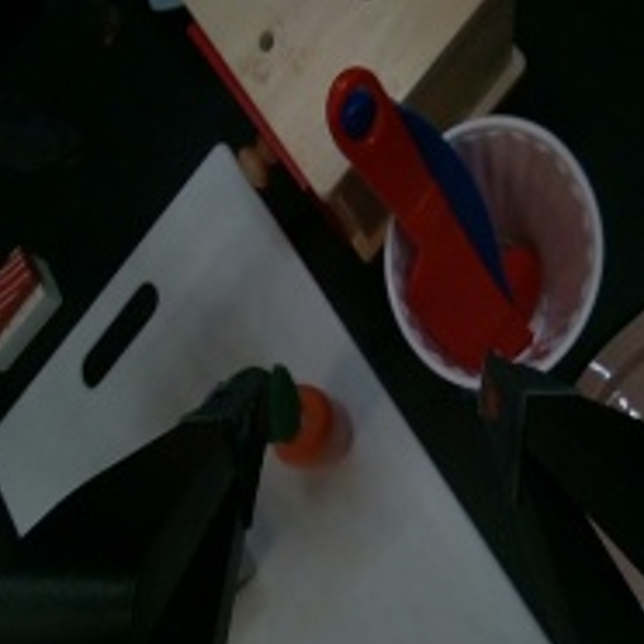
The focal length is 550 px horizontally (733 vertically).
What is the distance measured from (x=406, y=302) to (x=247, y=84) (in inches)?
5.07

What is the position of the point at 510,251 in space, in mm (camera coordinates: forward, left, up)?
(318, -112, 32)

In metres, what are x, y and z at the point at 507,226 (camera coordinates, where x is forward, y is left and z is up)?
(0.322, -0.111, 0.043)

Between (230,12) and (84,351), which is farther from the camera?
(84,351)

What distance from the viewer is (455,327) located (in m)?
0.307

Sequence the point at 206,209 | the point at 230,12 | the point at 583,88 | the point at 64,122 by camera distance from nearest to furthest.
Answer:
the point at 230,12 < the point at 583,88 < the point at 206,209 < the point at 64,122

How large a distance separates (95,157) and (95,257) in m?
0.070

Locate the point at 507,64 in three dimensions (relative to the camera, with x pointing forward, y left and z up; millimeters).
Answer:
(363, -126, 131)

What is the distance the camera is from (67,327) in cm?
46.3

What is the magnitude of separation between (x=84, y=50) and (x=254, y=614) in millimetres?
401

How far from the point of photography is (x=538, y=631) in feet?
1.063

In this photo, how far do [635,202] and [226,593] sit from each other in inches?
13.38

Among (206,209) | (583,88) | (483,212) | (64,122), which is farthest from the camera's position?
(64,122)

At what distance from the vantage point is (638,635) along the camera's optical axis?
3.90 inches

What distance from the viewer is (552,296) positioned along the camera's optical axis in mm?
316

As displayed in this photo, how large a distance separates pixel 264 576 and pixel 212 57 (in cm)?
25.8

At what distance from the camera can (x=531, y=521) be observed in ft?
0.382

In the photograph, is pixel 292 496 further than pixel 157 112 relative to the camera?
No

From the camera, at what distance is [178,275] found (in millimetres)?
438

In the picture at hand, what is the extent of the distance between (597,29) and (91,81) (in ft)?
1.379

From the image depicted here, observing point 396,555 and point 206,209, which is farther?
point 206,209

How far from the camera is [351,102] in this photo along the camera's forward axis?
0.215 m

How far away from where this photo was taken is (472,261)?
28.2 cm
